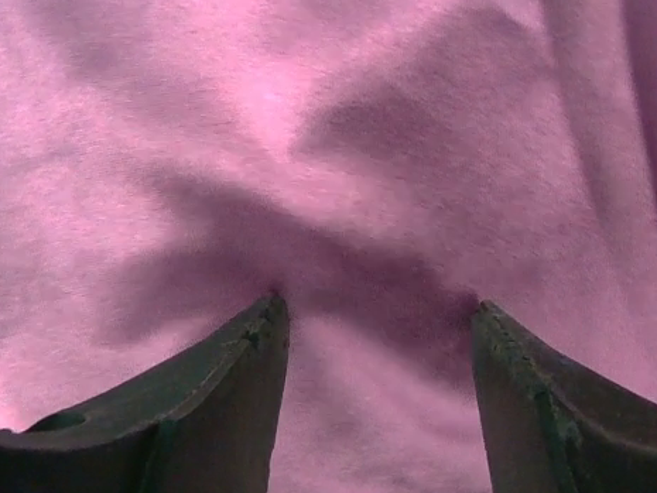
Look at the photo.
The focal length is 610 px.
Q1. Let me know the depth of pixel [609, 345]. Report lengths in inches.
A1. About 5.9 inches.

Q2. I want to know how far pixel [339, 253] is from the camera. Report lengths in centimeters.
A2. About 14.5 centimeters.

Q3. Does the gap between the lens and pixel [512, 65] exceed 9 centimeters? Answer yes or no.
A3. Yes.

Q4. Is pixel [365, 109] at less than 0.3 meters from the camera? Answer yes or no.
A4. Yes.

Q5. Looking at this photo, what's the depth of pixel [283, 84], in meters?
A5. About 0.136 meters.

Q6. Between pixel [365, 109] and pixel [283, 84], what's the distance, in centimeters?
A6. About 1.9 centimeters.

